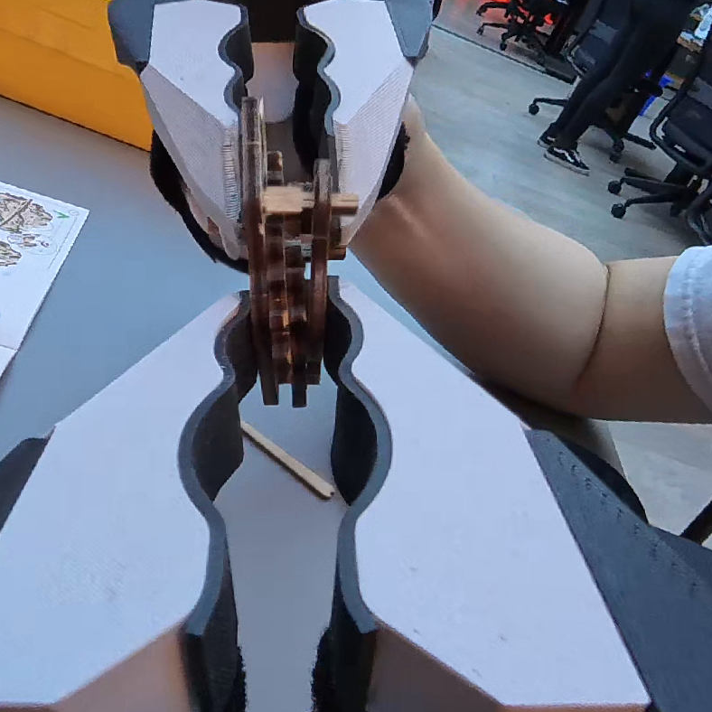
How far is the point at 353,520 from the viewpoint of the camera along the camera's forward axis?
3.26 inches

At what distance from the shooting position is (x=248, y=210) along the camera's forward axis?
0.120 metres

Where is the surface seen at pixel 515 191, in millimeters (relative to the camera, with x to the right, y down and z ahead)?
(729, -759, 3437)

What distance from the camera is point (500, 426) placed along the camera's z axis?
9.8cm

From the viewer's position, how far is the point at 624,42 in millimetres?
3935

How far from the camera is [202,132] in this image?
0.527 feet

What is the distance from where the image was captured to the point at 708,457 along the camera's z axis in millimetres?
2138

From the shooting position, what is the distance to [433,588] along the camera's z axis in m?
0.075

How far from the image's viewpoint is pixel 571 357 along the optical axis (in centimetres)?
44.9

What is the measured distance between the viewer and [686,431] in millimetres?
2223
